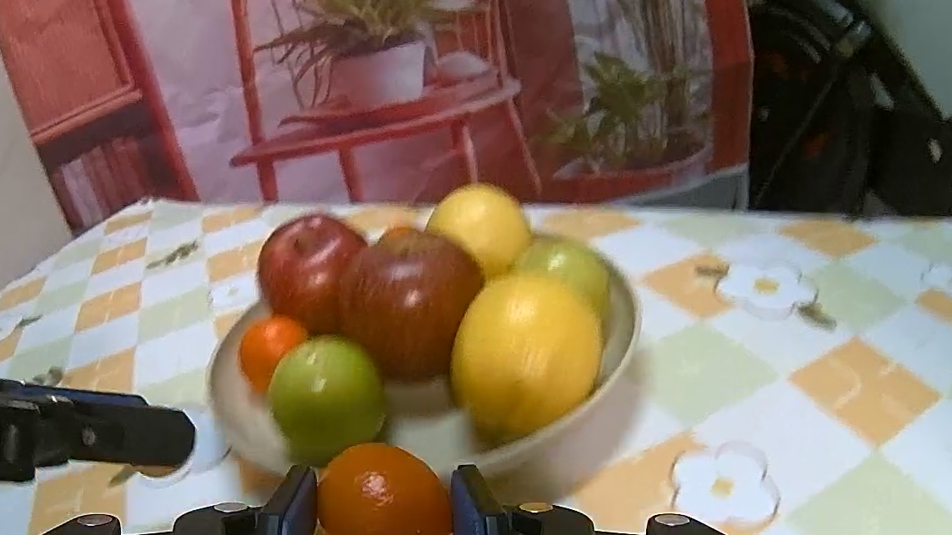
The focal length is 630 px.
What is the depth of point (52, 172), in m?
0.81
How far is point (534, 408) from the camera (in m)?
0.20
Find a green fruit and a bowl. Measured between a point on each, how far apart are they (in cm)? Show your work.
Green fruit: pixel (327, 397), depth ≈ 22.6 cm
Bowl: pixel (423, 419), depth ≈ 25.6 cm
Offset across the image ≈ 3.9 cm
Depth offset = 25.6 − 22.6 = 3.0 cm
Total distance = √(offset across the image² + depth offset²) = √(3.9² + 3.0²) = 4.9 cm
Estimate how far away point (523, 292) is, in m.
0.22
